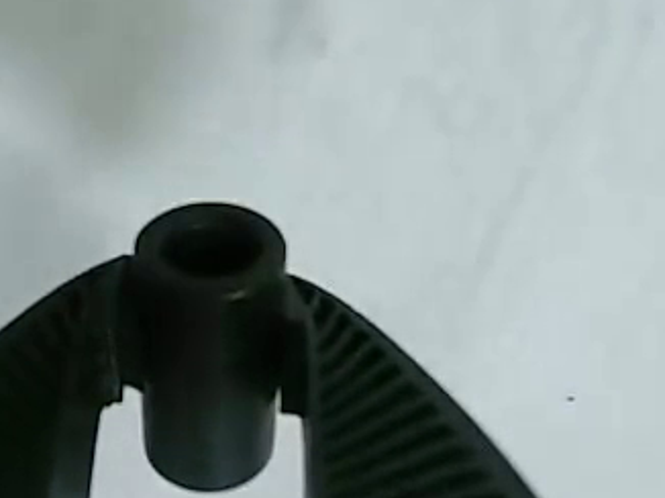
Report the depth value at the upright black sleeve at (211, 372). [cm]
12.3

In this picture, how far from the camera is point (23, 323), in cm?
11.5

distance from camera to point (266, 299), in cm?
12.0

Point (154, 11) and the upright black sleeve at (211, 372): distance, in cm?
5.9

As seen in the photo, which lies farther from the camera: point (598, 254) or point (154, 11)?
point (598, 254)

What's the distance to point (362, 162) from the camera position, in cm?
15.9

